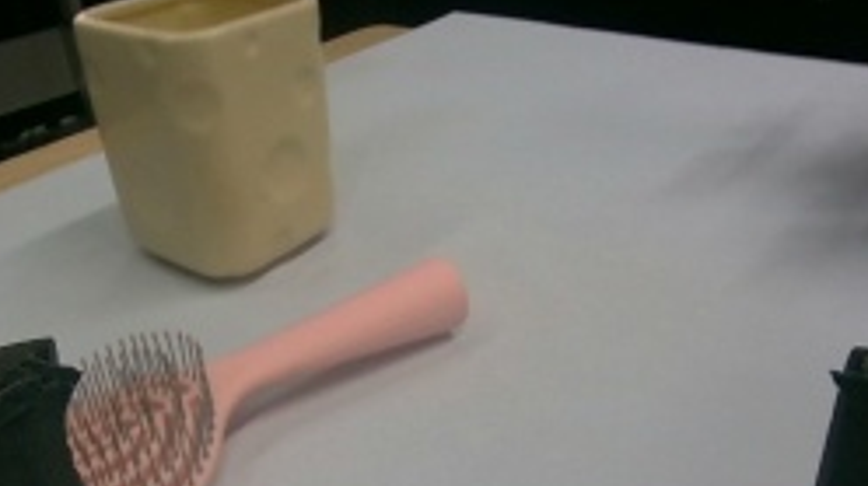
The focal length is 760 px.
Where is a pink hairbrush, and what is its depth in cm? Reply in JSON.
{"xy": [155, 403], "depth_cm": 25.1}
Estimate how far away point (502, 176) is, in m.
0.427
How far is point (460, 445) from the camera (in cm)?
25.9
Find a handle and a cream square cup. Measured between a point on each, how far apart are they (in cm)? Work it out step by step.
Handle: at (411, 309), depth ~ 28.6 cm
Cream square cup: at (204, 54), depth ~ 28.4 cm
Offset across the image ~ 12.3 cm
Depth offset = 28.6 - 28.4 = 0.2 cm
Total distance = sqrt(offset across the image**2 + depth offset**2) = sqrt(12.3**2 + 0.2**2) = 12.3 cm
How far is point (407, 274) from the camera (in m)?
0.294
